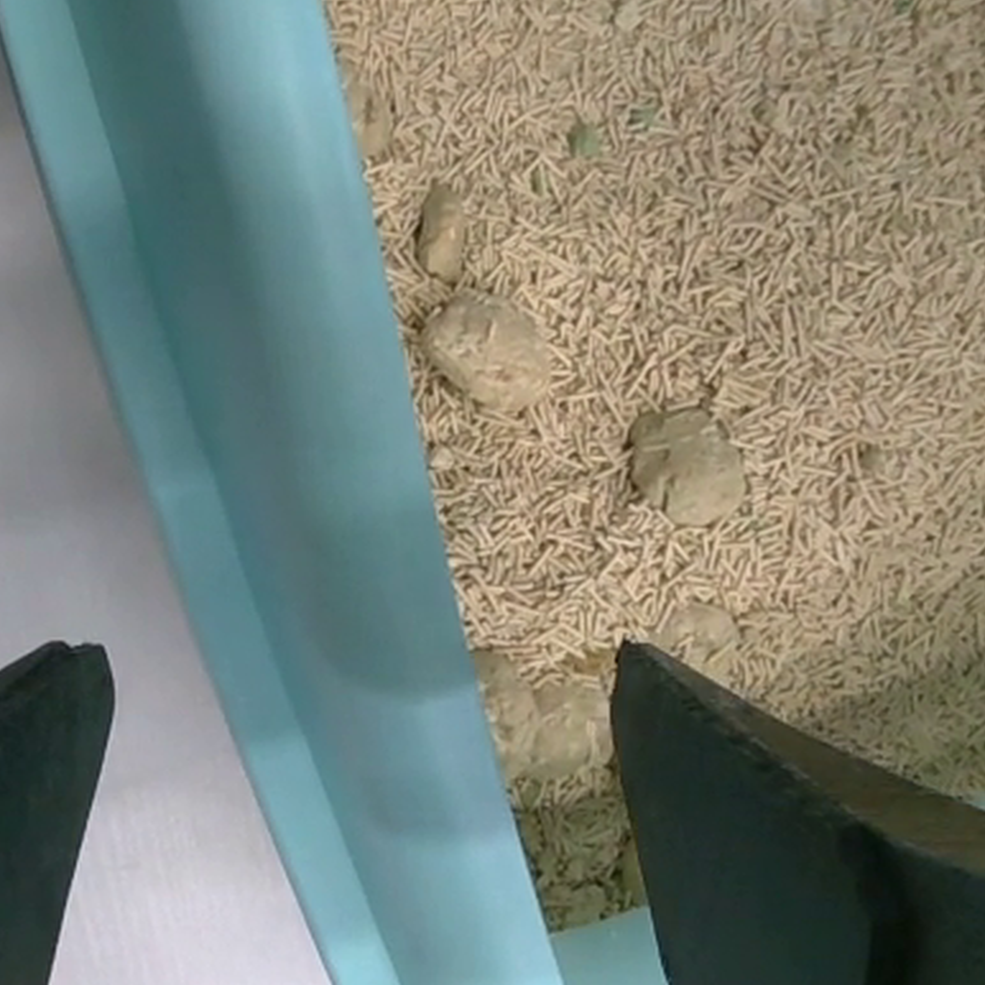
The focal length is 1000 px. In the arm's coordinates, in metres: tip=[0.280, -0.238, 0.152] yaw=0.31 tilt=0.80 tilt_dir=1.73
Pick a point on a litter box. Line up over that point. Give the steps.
Litter box: at (167, 39)
Spot straight below the gripper: (348, 654)
Offset right in the picture ≈ -0.026 m
Offset up in the picture ≈ 0.085 m
Picture right, in the arm's axes = (cos(yaw), sin(yaw)) = (cos(0.31), sin(0.31)) = (0.952, 0.305)
Picture up, in the arm's axes = (-sin(yaw), cos(yaw)) = (-0.305, 0.952)
Move = offset right * picture right + offset up * picture up = -0.026 * (0.952, 0.305) + 0.085 * (-0.305, 0.952) = (-0.051, 0.073) m
New position = tip + move = (0.280, -0.238) + (-0.051, 0.073) = (0.229, -0.165) m
Distance to move = sqrt((-0.051)^2 + 0.073^2) = 0.089 m
Lined up already (within 0.02 m)? 0.089 >= 0.02, so no
